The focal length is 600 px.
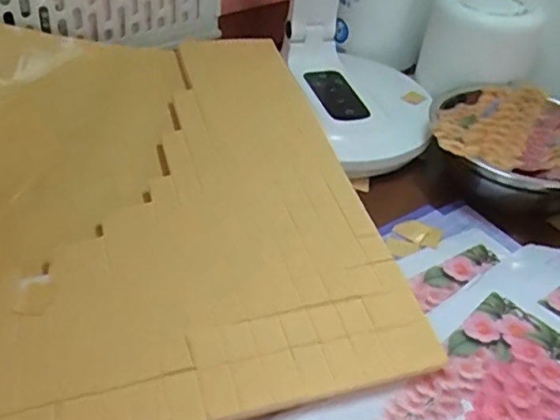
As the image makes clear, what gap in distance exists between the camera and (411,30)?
542 millimetres

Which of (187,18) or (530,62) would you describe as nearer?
(530,62)

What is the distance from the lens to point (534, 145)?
16.00 inches

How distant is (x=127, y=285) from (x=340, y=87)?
0.25 meters

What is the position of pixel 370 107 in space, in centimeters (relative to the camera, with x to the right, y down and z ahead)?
(6.8, -7.6, 44.7)

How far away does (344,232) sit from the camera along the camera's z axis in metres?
0.35

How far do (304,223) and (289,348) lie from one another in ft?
0.29

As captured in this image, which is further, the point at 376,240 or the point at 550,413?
the point at 376,240

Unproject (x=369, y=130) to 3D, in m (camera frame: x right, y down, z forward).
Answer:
(0.064, -0.057, 0.431)

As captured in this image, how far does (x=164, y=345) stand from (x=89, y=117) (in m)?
0.17

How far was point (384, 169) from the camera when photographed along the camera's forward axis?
0.43m

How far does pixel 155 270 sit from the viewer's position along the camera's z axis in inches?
12.61

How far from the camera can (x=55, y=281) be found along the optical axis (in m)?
0.32

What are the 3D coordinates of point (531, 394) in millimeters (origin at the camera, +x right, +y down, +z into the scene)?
(123, 90, 291)

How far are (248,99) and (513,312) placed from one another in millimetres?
228

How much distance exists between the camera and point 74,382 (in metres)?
0.27

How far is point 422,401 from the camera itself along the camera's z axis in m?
0.28

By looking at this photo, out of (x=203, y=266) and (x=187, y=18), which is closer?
(x=203, y=266)

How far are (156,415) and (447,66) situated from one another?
35.7cm

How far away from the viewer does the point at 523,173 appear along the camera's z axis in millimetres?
378

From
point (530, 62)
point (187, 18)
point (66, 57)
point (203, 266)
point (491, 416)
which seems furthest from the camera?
point (187, 18)

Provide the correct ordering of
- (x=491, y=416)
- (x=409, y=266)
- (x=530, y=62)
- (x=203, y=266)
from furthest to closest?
1. (x=530, y=62)
2. (x=409, y=266)
3. (x=203, y=266)
4. (x=491, y=416)

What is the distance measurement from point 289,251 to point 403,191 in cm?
14.7
